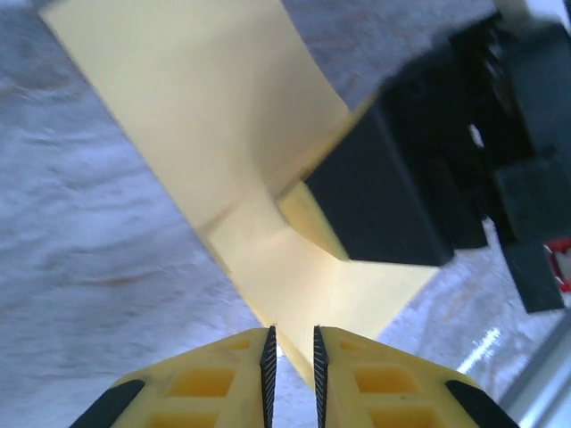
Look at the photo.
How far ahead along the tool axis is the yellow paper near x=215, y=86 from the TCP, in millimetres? approx. 93 millimetres
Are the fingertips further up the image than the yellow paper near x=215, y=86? no
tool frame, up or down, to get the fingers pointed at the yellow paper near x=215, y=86 up
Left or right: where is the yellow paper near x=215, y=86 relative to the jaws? left
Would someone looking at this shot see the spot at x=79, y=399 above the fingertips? no
